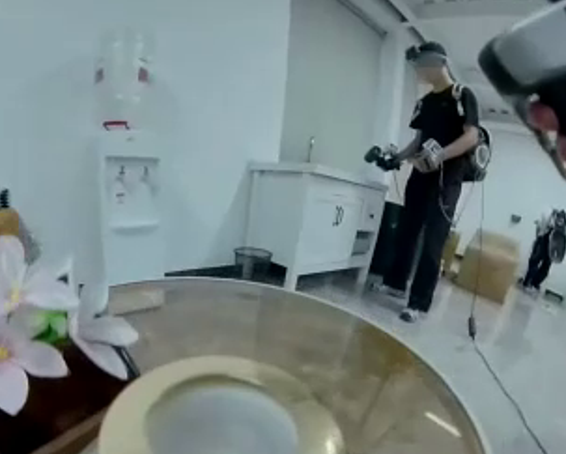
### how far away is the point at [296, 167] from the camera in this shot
Maybe 1.76 metres.

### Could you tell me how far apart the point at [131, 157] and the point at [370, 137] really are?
~2.70 metres

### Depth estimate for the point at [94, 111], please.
About 1.10 metres.

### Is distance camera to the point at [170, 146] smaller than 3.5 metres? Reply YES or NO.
YES

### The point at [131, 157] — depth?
The point at [131, 157] sits about 1.14 metres away.

